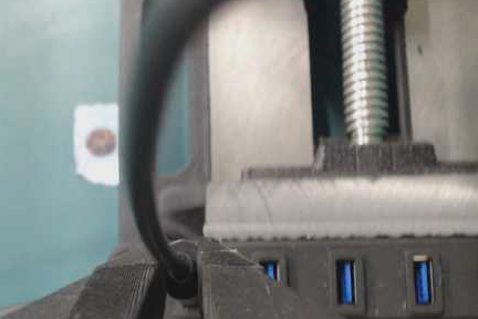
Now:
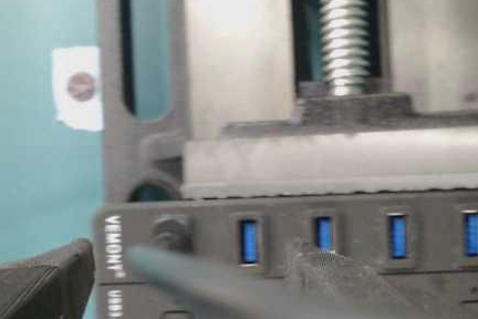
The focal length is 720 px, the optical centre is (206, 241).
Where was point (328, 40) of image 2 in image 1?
[348, 93]
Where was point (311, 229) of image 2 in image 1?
[334, 272]
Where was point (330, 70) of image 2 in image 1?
[351, 121]
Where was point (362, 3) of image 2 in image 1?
[382, 59]
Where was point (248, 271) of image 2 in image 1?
hidden
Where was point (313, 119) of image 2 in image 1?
[335, 164]
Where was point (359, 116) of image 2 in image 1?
[381, 163]
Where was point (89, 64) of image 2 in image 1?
[109, 121]
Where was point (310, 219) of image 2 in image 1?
[333, 262]
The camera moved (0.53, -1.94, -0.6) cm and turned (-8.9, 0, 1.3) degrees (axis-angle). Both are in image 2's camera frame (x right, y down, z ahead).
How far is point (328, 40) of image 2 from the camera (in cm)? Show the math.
Same point in image 1: (348, 93)
Lens distortion: small
Without the rotation = (348, 93) rotated by (8.9, 0, -1.3) degrees = (350, -32)
Parallax in y = -32 − 40 = -72 px
Pixels from centre = -32 − 241 = -273 px
Depth = (focal length × move down − pixels from centre × move ahead) ÷ parallax = (720 × (-1.94) − (-273) × (-0.6)) ÷ (-72) = (-1396.8 − 163.8) ÷ (-72) = -1560.6 ÷ (-72) = 21.7 cm
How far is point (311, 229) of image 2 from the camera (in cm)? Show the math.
Same point in image 1: (334, 272)
Lens distortion: small
Without the rotation = (334, 272) rotated by (8.9, 0, -1.3) degrees = (334, 157)
Parallax in y = 157 − 229 = -72 px
Pixels from centre = 157 − 241 = -84 px
Depth = (focal length × move down − pixels from centre × move ahead) ÷ parallax = (720 × (-1.94) − (-84) × (-0.6)) ÷ (-72) = (-1396.8 − 50.4) ÷ (-72) = -1447.2 ÷ (-72) = 20.1 cm
